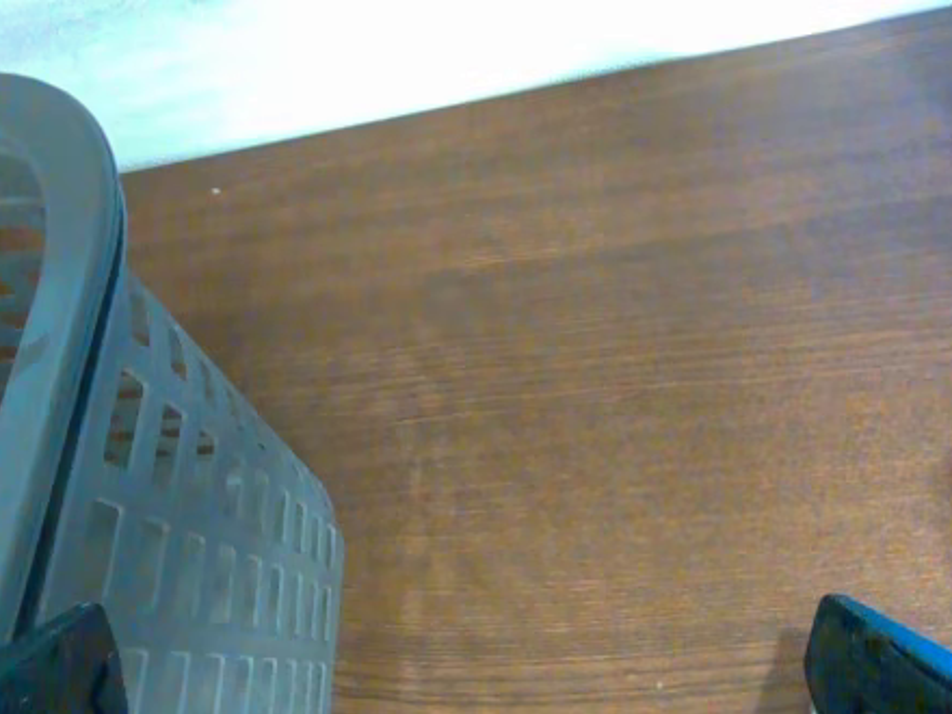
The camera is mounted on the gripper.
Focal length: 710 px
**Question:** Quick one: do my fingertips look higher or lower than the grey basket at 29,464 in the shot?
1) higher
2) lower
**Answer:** 2

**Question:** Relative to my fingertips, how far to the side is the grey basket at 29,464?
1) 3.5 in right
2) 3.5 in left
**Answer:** 2

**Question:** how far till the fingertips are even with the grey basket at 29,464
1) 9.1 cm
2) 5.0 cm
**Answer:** 2

